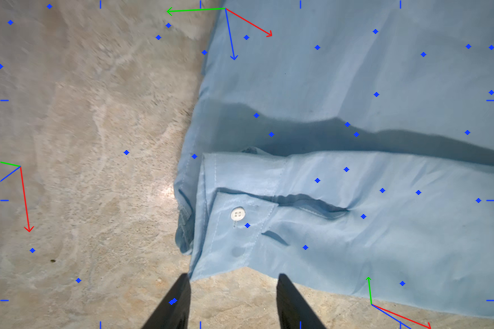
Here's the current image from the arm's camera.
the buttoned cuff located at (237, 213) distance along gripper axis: 54 mm
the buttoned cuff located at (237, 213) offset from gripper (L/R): Right 5 mm
